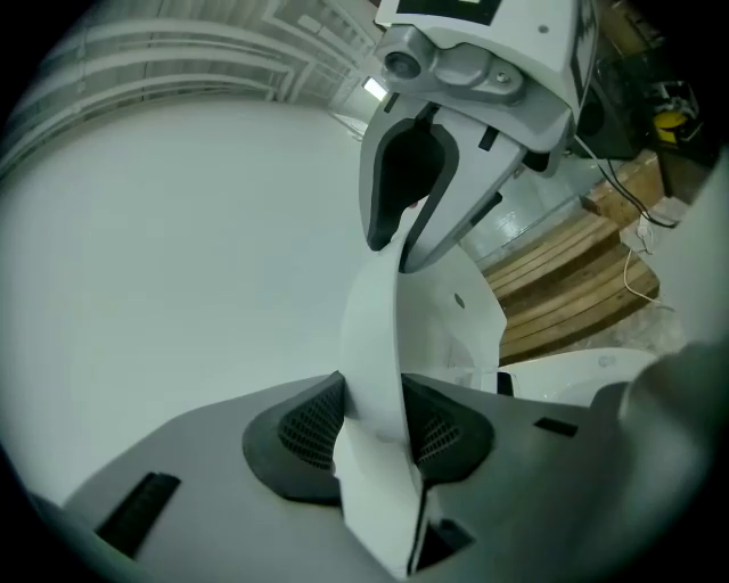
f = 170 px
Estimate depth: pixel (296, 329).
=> Maybe 0.376 m.
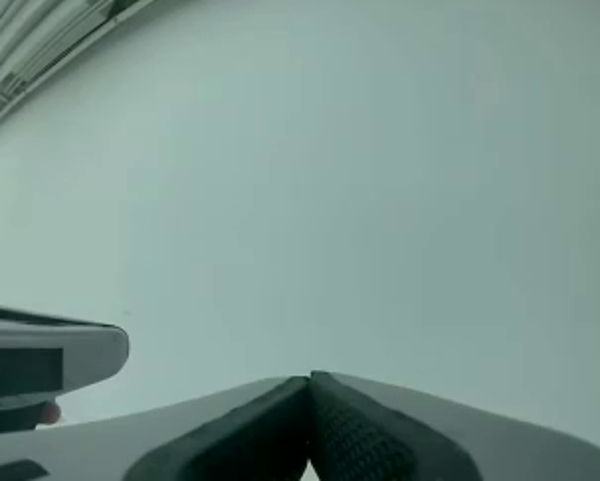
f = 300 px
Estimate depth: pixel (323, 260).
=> Maybe 0.633 m.
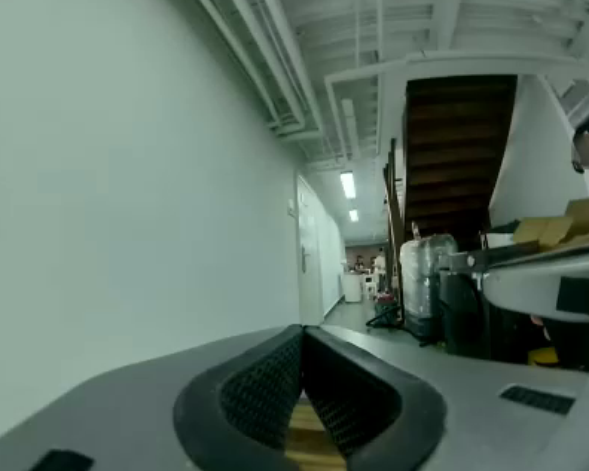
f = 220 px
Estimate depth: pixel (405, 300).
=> Maybe 2.430 m.
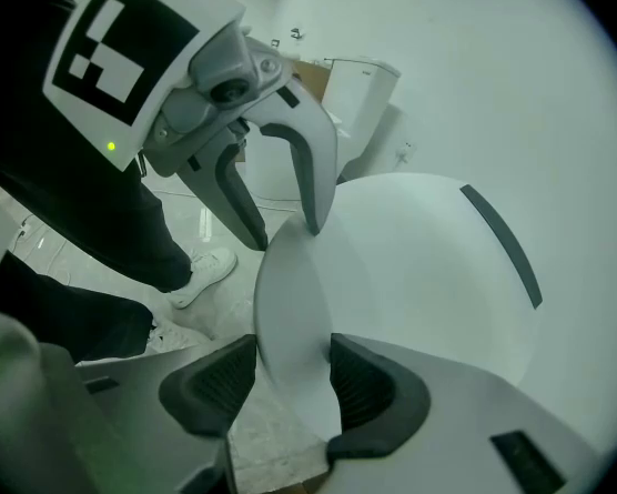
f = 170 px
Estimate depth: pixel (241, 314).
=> Maybe 0.500 m.
